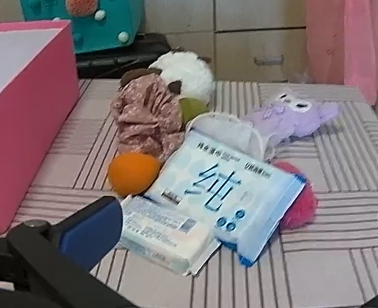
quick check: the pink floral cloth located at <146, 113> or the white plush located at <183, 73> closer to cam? pink floral cloth
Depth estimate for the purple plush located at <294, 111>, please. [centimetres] 45.0
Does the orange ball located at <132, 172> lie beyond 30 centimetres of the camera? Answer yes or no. yes
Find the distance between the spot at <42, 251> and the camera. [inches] 3.2
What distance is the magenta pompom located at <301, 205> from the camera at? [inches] 13.1
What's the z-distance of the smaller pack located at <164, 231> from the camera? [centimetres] 32.4
